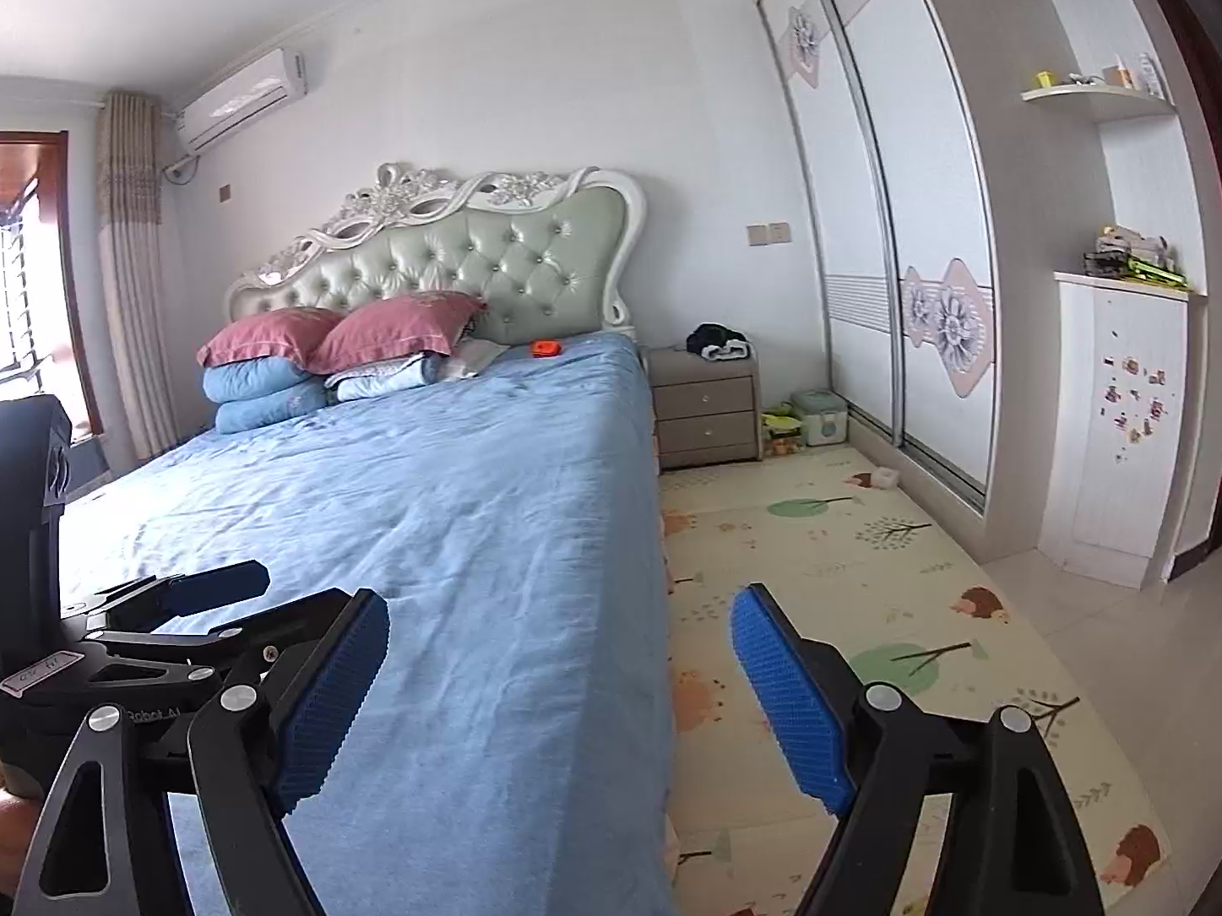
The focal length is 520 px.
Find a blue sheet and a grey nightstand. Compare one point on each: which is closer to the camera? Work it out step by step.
Blue sheet: pixel (481, 836), depth ≈ 20.5 cm
Grey nightstand: pixel (707, 405), depth ≈ 187.2 cm
Compare the depths: 20.5 < 187.2
Answer: blue sheet
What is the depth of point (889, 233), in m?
1.302
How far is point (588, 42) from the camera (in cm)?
175.7
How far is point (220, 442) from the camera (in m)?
1.631
